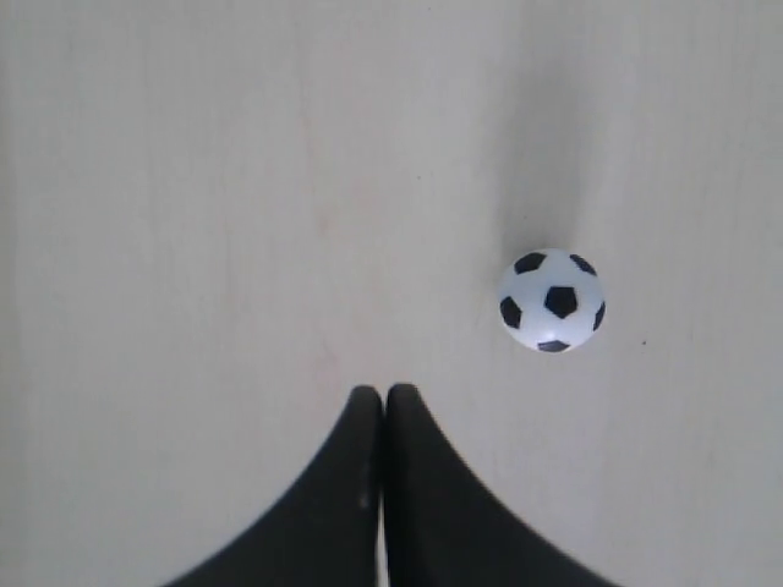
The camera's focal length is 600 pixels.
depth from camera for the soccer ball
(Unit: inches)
7.6 in.

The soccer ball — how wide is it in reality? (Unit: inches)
1.3 in.

